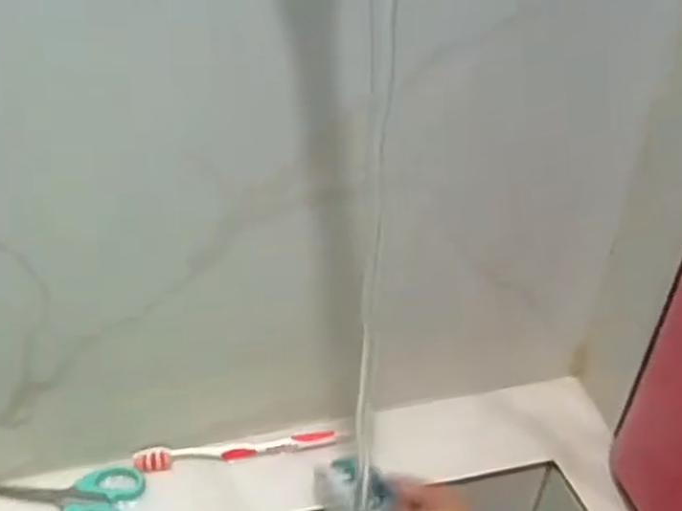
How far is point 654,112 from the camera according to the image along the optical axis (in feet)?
1.85

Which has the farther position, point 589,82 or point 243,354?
point 243,354

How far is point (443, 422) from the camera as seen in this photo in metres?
0.66

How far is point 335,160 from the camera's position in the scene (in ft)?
1.70

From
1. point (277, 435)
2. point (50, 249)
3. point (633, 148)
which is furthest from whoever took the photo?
point (277, 435)

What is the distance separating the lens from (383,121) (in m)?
0.52

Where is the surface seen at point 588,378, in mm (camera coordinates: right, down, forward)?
(227, 113, 696)

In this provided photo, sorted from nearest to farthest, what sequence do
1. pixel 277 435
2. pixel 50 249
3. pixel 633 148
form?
pixel 50 249 → pixel 633 148 → pixel 277 435

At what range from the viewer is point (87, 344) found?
56.3 cm

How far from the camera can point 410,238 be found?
58.8 cm

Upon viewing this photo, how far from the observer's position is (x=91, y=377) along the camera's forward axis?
57.9 centimetres

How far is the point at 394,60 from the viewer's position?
1.626 feet

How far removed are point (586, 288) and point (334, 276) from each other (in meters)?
0.24

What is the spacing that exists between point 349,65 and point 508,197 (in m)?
0.18

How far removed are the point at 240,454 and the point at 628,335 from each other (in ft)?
1.13

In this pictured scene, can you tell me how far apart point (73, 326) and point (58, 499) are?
153mm

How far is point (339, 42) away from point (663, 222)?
0.966 feet

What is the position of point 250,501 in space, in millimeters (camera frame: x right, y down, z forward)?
(-73, 200, 613)

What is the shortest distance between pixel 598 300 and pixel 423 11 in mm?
316

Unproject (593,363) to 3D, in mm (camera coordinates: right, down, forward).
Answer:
(228, 97, 686)

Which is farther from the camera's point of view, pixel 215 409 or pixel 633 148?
pixel 215 409

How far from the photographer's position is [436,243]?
595mm
